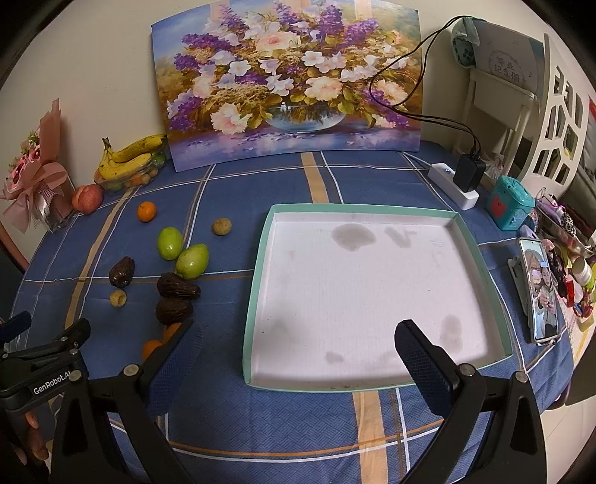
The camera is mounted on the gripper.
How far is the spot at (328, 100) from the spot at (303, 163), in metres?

0.15 m

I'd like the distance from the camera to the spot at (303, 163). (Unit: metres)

0.43 m

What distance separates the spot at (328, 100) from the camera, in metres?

0.39 m

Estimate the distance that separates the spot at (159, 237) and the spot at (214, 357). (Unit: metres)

0.19 m

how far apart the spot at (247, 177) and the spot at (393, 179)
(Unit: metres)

0.27 m

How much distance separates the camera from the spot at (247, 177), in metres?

0.40 m

